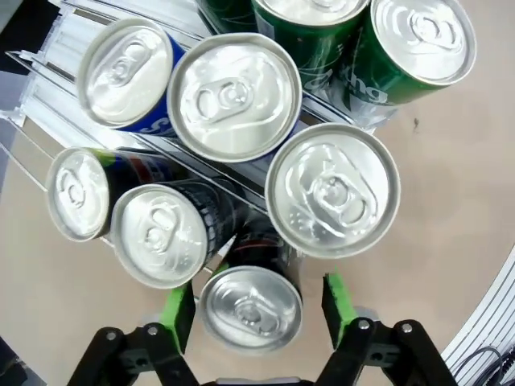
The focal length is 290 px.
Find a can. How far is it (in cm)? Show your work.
Position in the image: (333, 182)
Opposite edges: (285, 238), (380, 143)
Size in pixels = sqrt((380 - 285)^2 + (238 - 143)^2) = 134 px
True size ≈ 5.1 cm
Depth = focal length * true size / size in pixels = 290 * 5.1 / 134 = 11.0 cm
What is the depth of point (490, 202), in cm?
23.0
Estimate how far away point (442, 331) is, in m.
0.253
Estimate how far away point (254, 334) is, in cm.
13.6
